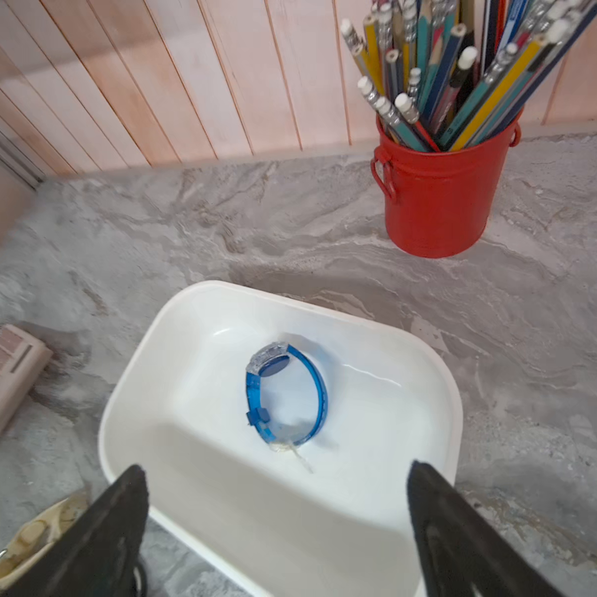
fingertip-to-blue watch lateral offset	left: 9 mm
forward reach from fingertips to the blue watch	165 mm
